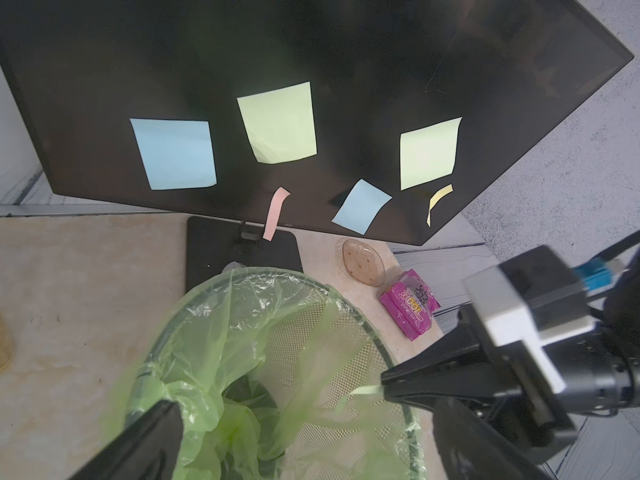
Looking down from my wrist, is the pale green sticky note located at (277, 112) off to my left? yes
